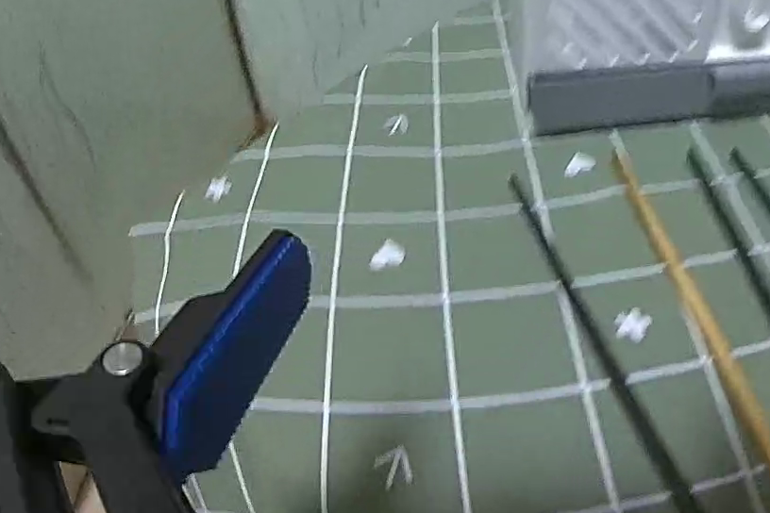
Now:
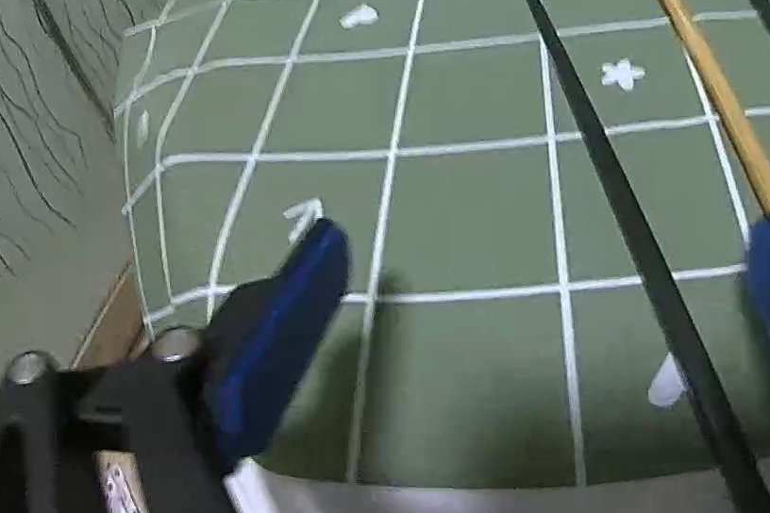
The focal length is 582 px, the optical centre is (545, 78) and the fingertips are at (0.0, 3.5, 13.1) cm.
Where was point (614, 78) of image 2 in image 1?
[628, 328]
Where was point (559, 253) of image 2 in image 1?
[608, 482]
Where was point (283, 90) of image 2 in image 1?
[333, 337]
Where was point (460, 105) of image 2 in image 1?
[499, 356]
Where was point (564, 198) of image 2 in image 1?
[605, 439]
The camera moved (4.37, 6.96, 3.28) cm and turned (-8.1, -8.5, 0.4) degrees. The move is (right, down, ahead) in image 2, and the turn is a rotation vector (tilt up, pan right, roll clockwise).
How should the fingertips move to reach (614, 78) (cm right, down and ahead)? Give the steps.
Match in image 1: (628, 328)
Lens distortion: too large to triangulate
Estimated depth ~ 19.0 cm
Right of the camera = (x - centre x) * depth / focal length = (614 - 545) * 19.0 / 582 = 2.3 cm
Down from the camera = (y - centre y) * depth / focal length = (78 - 78) * 19.0 / 582 = 0.0 cm
Offset = (right, down, depth) - fingertips = (2.3, 0.0, 19.0) - (0.0, 3.5, 13.1) = (2.3, -3.5, 5.9) cm
Between the fingers? no
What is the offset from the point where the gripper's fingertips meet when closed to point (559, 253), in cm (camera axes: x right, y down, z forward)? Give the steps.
Match in image 1: (608, 482)
Lens distortion: too large to triangulate
Estimated depth ~ 14.3 cm
Right of the camera ~ 0.4 cm
Down from the camera ~ 4.5 cm
Offset = (right, down, depth) - fingertips = (0.4, 4.5, 14.3) - (0.0, 3.5, 13.1) = (0.4, 1.0, 1.2) cm
Between the fingers? maybe
